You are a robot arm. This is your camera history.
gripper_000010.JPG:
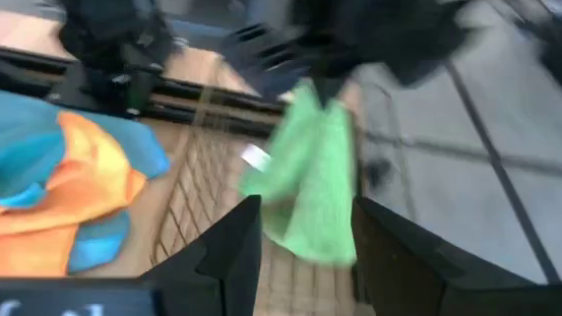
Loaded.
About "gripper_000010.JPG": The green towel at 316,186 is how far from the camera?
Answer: The estimated depth of the green towel at 316,186 from the camera is 300 millimetres.
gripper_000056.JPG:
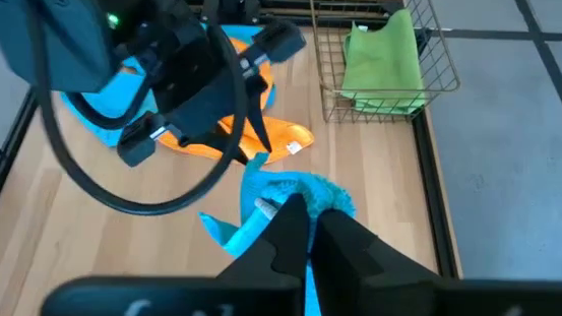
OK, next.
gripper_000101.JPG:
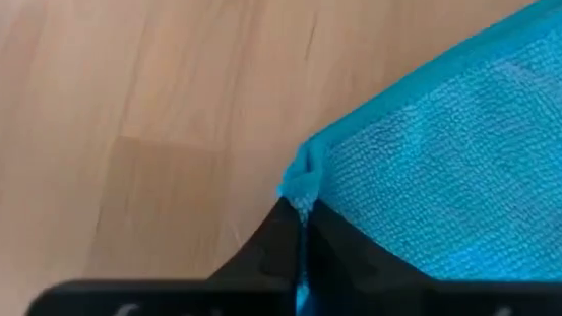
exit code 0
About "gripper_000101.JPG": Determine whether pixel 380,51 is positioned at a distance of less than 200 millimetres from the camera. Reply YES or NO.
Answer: YES
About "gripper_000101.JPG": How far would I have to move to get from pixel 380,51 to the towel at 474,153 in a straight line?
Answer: A straight line from pixel 380,51 to the towel at 474,153 would be 47 millimetres long.
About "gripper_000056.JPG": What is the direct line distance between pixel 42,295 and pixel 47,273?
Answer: A straight line from pixel 42,295 to pixel 47,273 would be 30 millimetres long.
